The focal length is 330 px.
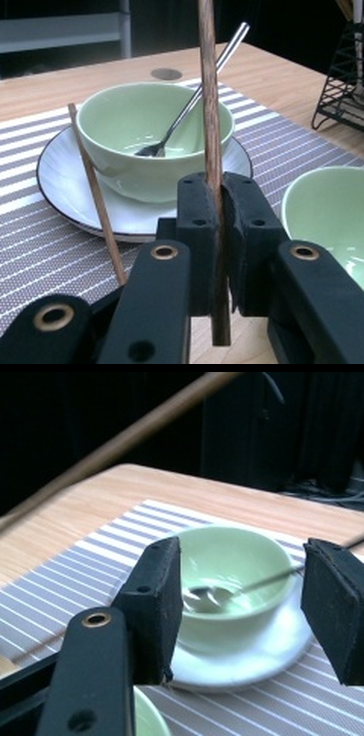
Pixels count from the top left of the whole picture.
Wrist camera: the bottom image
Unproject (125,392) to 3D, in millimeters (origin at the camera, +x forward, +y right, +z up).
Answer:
(1368, -227, 659)

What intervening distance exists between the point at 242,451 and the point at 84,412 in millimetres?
688

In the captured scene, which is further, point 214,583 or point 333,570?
point 214,583

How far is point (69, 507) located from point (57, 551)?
126 millimetres

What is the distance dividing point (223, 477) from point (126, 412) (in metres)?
0.532

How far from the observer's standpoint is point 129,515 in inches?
19.39

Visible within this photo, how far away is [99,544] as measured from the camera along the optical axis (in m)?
0.431

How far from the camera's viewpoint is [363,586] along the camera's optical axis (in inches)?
2.81

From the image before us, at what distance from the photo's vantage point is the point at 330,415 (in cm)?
183.7

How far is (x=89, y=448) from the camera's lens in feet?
4.638

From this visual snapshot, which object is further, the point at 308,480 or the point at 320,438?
the point at 308,480

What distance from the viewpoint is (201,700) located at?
0.792 ft

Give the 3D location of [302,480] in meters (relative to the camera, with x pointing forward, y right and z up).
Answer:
(2.085, 0.791, 0.482)

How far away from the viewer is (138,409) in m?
1.390

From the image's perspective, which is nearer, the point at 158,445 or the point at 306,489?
the point at 158,445

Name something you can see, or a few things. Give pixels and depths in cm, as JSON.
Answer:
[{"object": "green bowl", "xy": [230, 558], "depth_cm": 30.8}]

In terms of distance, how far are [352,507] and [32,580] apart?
1.841 meters

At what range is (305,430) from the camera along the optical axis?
1.906 m
